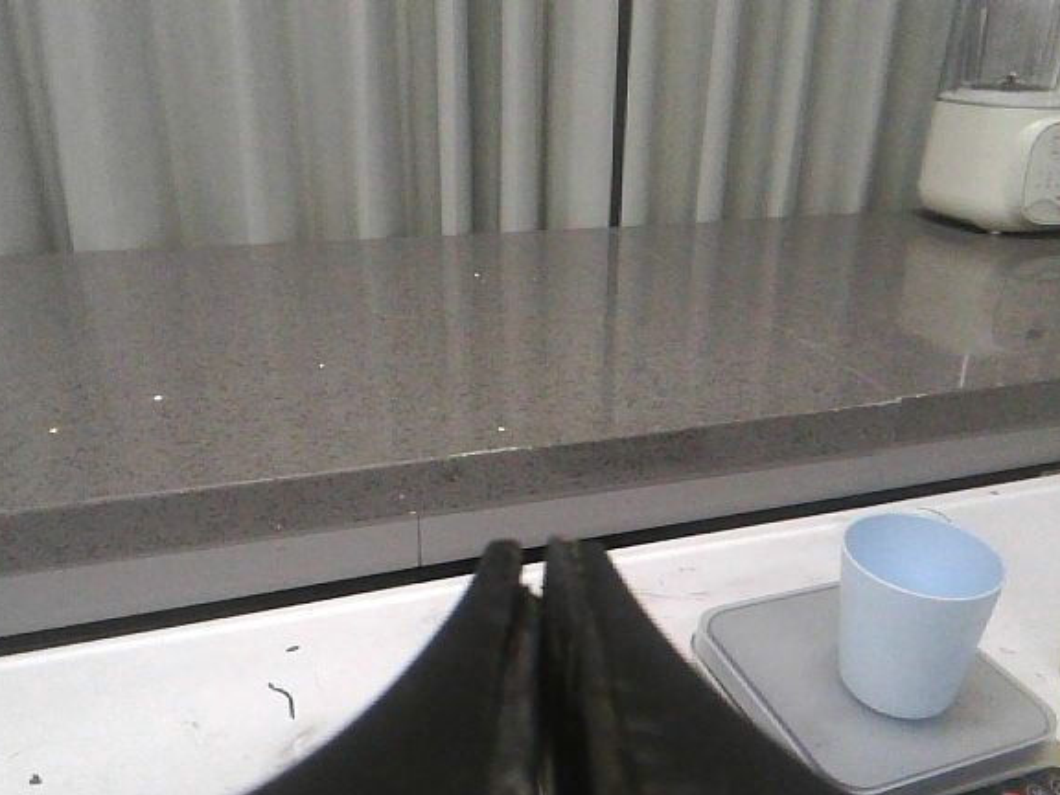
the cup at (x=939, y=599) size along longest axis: 10 cm
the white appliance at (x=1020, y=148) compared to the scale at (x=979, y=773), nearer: the scale
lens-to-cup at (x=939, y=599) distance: 41 cm
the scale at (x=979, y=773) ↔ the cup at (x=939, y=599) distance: 10 cm
